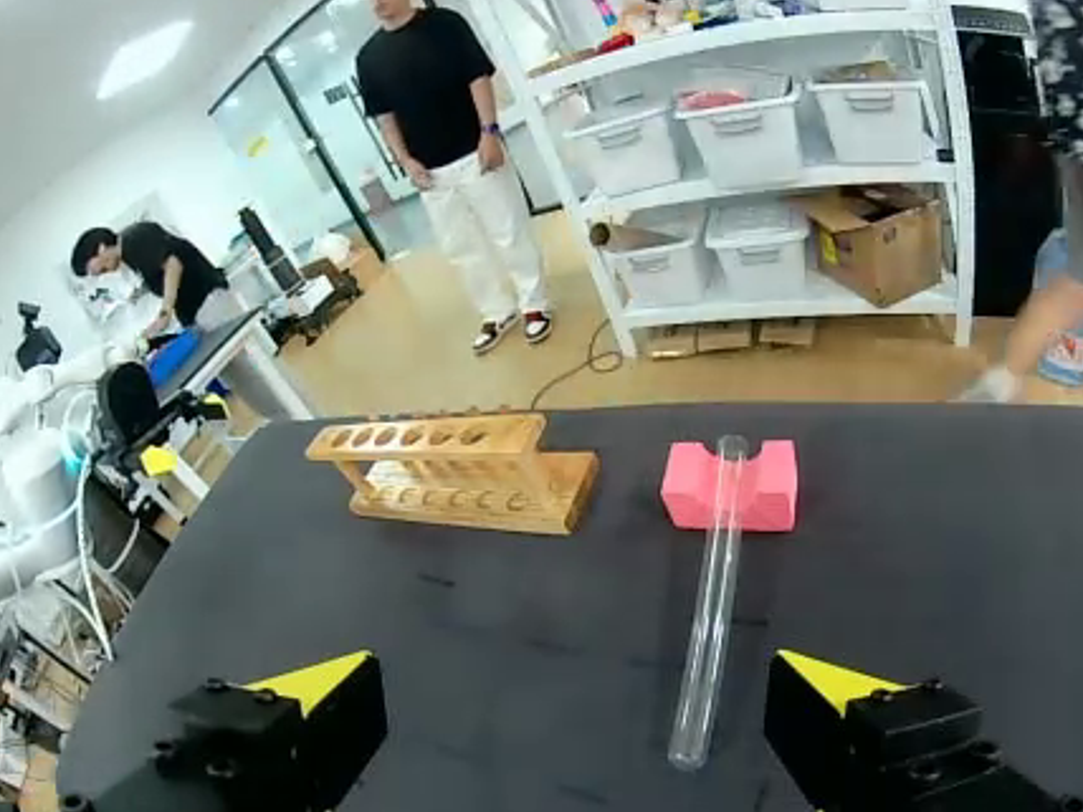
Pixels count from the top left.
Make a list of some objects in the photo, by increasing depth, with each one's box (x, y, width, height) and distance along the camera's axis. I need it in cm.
1. glass test tube: [668, 435, 78, 337], 24.4 cm
2. pink block: [660, 440, 137, 91], 30.2 cm
3. wooden test tube rack: [306, 412, 294, 122], 42.3 cm
4. white plastic bin: [810, 63, 124, 101], 93.0 cm
5. white plastic bin: [673, 78, 129, 109], 105.4 cm
6. white metal shelf: [582, 124, 374, 96], 109.4 cm
7. cardboard box: [797, 185, 147, 121], 117.1 cm
8. white plastic bin: [564, 101, 117, 96], 125.8 cm
9. white plastic bin: [706, 200, 101, 101], 136.7 cm
10. white metal shelf: [622, 268, 334, 61], 142.4 cm
11. white plastic bin: [605, 207, 106, 99], 156.6 cm
12. cardboard box: [759, 319, 58, 30], 159.4 cm
13. cardboard box: [696, 321, 58, 33], 167.0 cm
14. cardboard box: [643, 326, 53, 33], 178.6 cm

